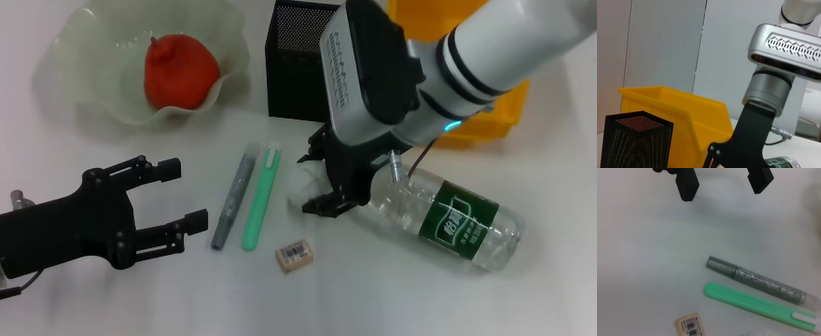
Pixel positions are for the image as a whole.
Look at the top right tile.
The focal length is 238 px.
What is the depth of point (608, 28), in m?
0.520
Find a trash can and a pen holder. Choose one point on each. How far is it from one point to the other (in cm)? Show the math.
Trash can: pixel (683, 118), depth ≈ 41.1 cm
Pen holder: pixel (636, 151), depth ≈ 31.2 cm
Difference across the image ≈ 6.6 cm
Depth difference = 41.1 − 31.2 = 9.9 cm
Total distance = √(difference across the image² + depth difference²) = √(6.6² + 9.9²) = 11.9 cm
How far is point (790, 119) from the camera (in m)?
0.863
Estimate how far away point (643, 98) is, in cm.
46.4
